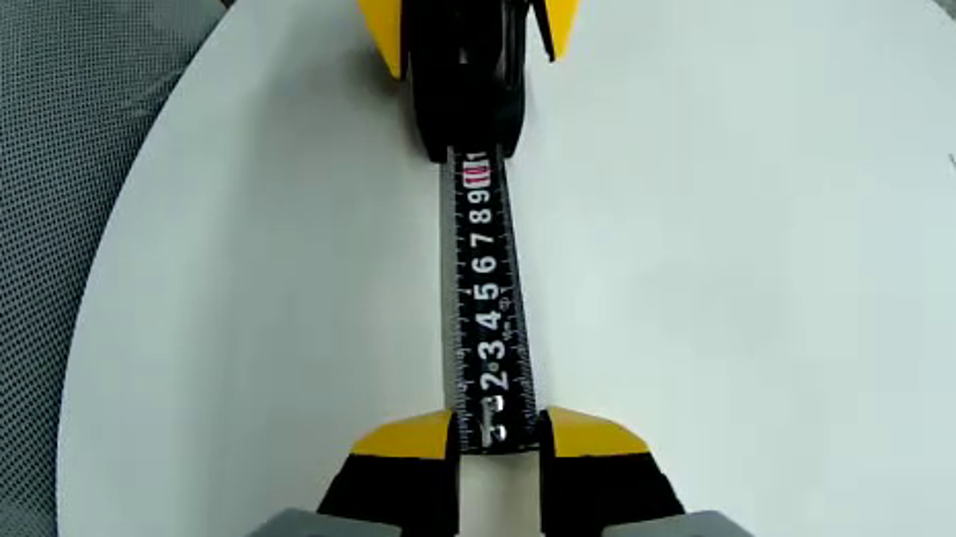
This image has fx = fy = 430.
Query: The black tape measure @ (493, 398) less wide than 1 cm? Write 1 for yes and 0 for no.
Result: 0
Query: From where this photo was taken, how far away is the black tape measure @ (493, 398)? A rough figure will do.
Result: The black tape measure @ (493, 398) appears at a camera distance of 12 cm.
